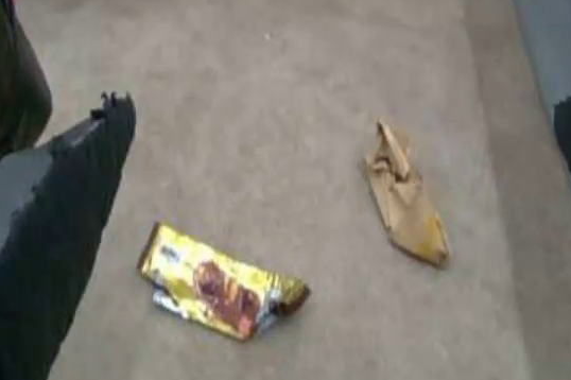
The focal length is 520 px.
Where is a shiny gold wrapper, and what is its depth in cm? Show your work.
Position in the image: (218, 292)
Opposite edges: (141, 258), (283, 316)
Apparent size = sqrt((283 - 141)^2 + (316 - 258)^2) = 153 px
Actual size: about 17.8 cm
Distance from the camera = focal length * actual size / apparent size = 520 * 17.8 / 153 = 60.5 cm
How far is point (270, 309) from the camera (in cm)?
58.0
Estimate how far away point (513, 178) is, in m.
0.821
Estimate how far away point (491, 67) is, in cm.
105.9
